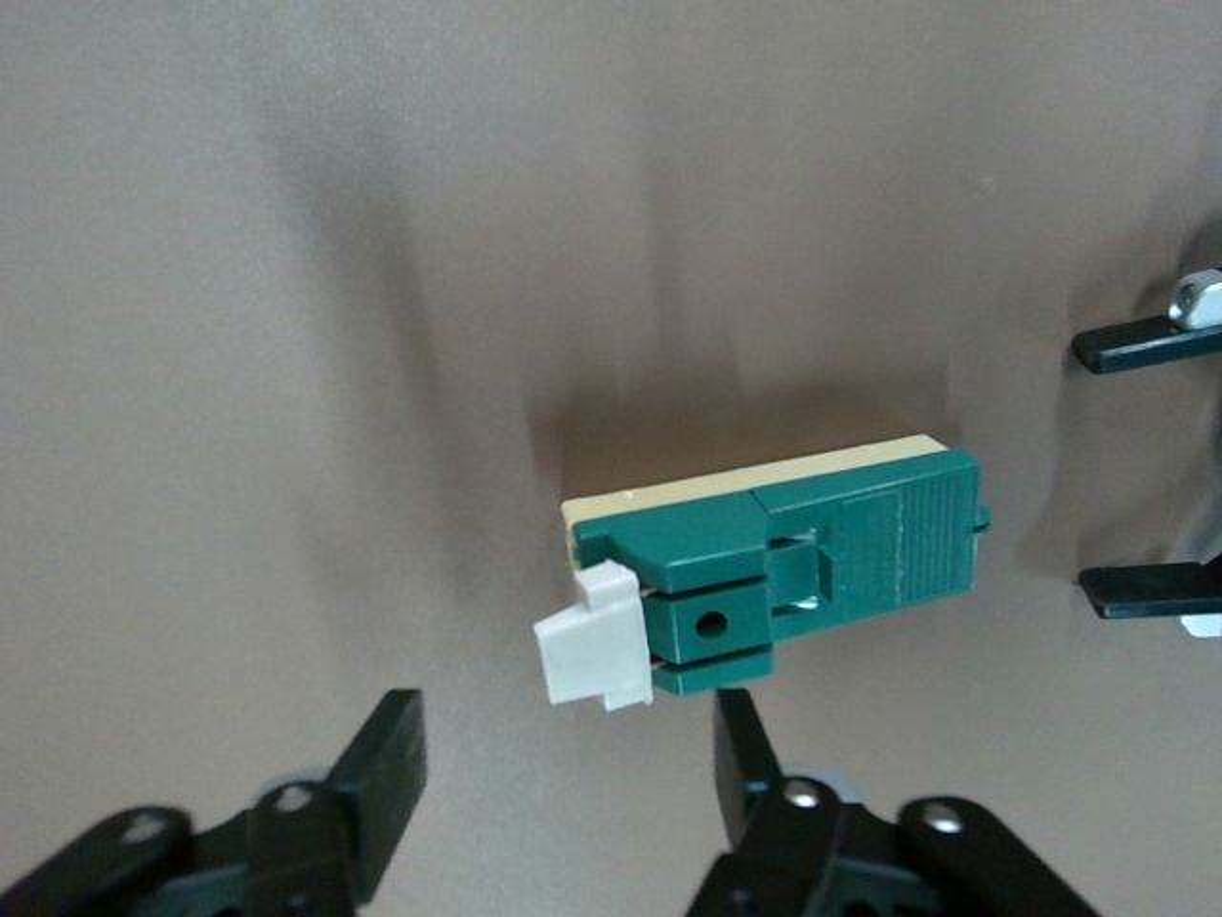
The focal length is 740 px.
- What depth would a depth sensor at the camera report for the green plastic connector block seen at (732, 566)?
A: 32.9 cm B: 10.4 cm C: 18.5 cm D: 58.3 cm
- C
